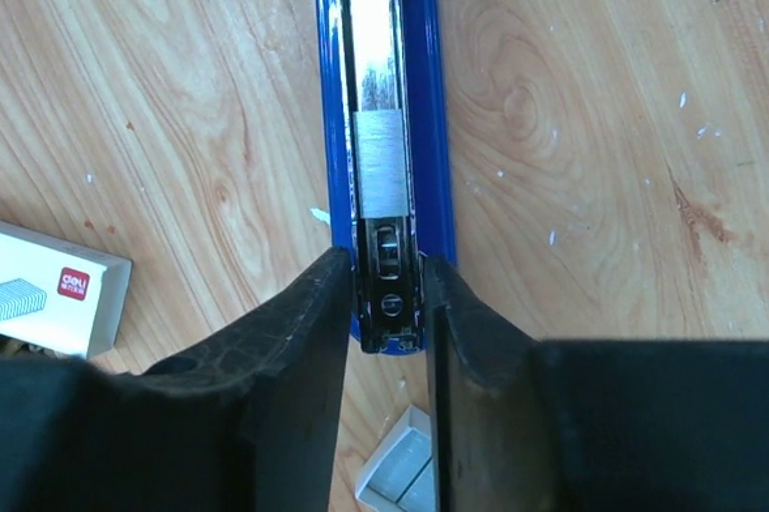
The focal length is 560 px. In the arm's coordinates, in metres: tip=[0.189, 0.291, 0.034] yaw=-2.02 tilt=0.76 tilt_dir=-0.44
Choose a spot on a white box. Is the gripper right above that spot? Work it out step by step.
White box: pixel (4, 280)
Spot straight below the gripper: (385, 263)
Offset right in the picture ≈ -0.109 m
Offset up in the picture ≈ -0.006 m
Picture right, in the arm's axes = (cos(yaw), sin(yaw)) = (cos(-2.02), sin(-2.02)) = (-0.434, -0.901)
Picture up, in the arm's axes = (-sin(yaw), cos(yaw)) = (0.901, -0.434)
Move = offset right × picture right + offset up × picture up = -0.109 × (-0.434, -0.901) + (-0.006) × (0.901, -0.434) = (0.042, 0.101) m
New position = tip + move = (0.189, 0.291) + (0.042, 0.101) = (0.231, 0.392) m
Distance to move = √(0.042² + 0.101²) = 0.109 m
Lined up (within 0.02 m)? 0.109 ≥ 0.02, so no
